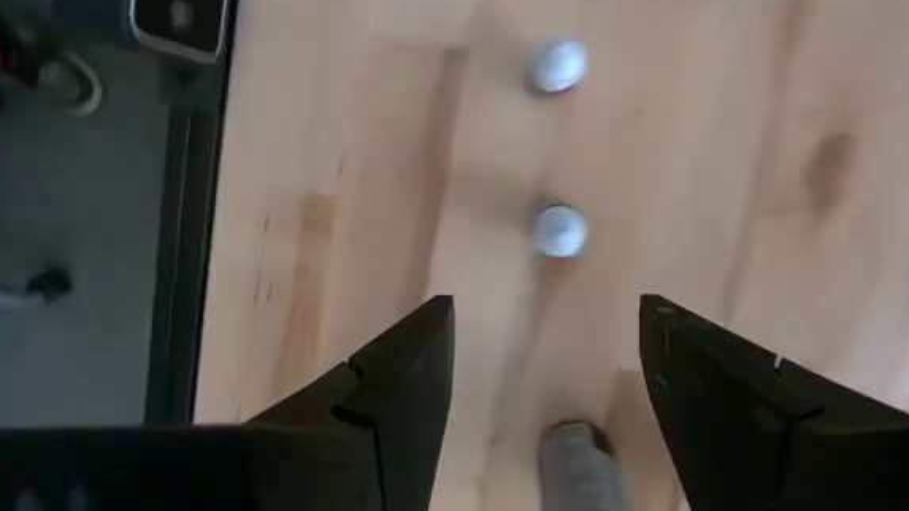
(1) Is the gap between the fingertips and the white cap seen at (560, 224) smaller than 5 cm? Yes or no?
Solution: No.
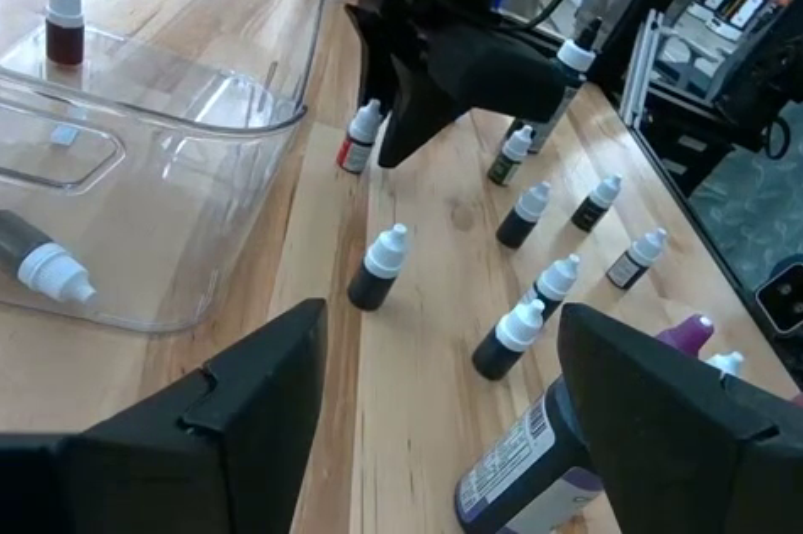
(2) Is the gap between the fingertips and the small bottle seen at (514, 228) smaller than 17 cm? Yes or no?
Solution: No.
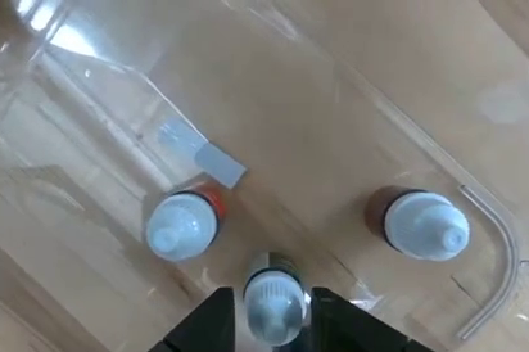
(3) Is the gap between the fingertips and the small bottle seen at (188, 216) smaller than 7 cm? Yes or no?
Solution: Yes.
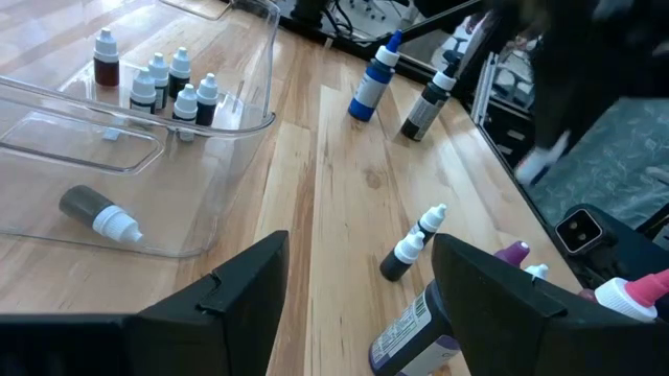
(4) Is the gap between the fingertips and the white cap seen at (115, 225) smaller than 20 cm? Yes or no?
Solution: Yes.
